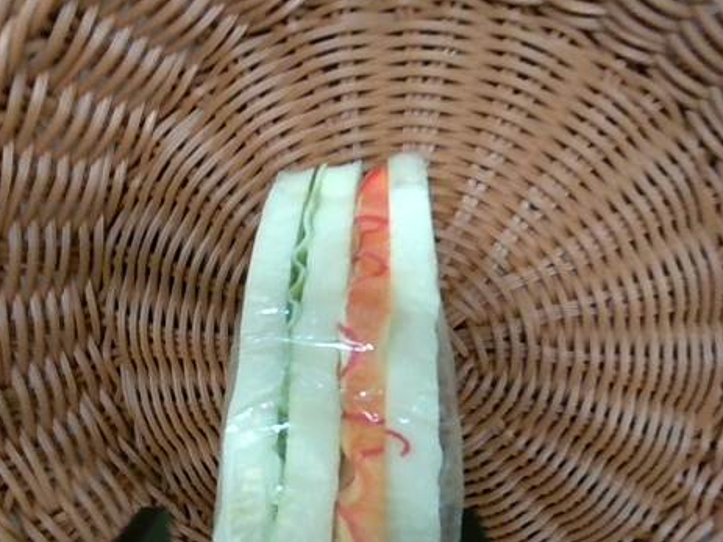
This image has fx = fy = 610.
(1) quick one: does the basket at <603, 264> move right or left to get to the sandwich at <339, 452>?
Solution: left
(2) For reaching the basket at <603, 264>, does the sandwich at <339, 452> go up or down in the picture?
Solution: up
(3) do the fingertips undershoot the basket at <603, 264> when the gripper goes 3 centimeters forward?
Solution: yep
